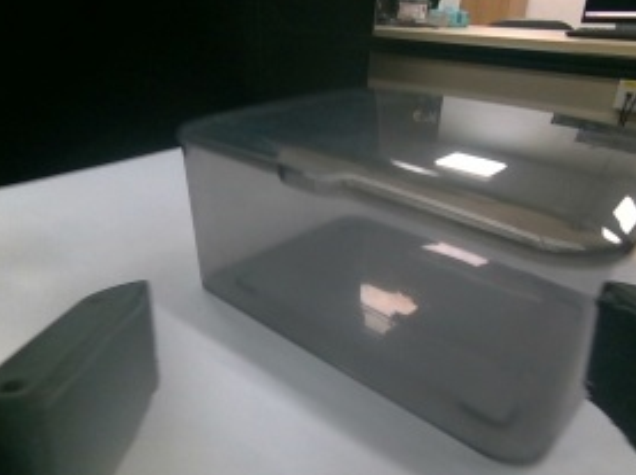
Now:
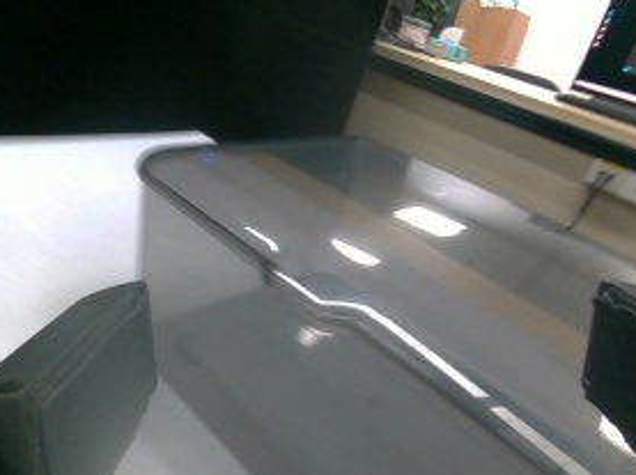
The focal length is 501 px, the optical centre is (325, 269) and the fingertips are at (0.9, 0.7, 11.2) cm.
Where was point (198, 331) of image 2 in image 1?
[256, 269]
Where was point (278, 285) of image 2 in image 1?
[294, 181]
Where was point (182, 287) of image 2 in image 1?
[234, 236]
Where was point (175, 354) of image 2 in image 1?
[239, 289]
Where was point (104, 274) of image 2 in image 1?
[171, 249]
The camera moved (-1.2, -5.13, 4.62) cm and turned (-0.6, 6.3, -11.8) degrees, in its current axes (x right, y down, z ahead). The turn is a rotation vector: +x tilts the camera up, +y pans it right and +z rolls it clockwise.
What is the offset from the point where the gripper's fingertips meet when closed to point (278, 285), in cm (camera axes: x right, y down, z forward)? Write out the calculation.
In image 1: (294, 181)
Lens distortion: small
Without the rotation = (294, 181) rotated by (0.6, -6.3, 11.8) degrees = (258, 164)
Shift in y = 164 - 285 = -121 px
Pixels from centre = 164 - 269 = -105 px
Depth = (focal length × move down - pixels from centre × move ahead) / shift = (501 × (-5.13) - (-105) × 4.62) / (-121) = (-2570.13 - (-485.1)) / (-121) = -2085.03 / (-121) = 17.2 cm
Right of the camera = (x - centre x) × depth / focal length = (278 - 325) × 17.2 / 501 = -1.6 cm
Down from the camera = (y - centre y) × depth / focal length = (285 - 269) × 17.2 / 501 = 0.5 cm
From the fingertips = (right, down, depth) - fingertips = (-1.6, 0.5, 17.2) - (0.9, 0.7, 11.2) = (-2.5, -0.2, 6.0) cm
Between the fingers? no
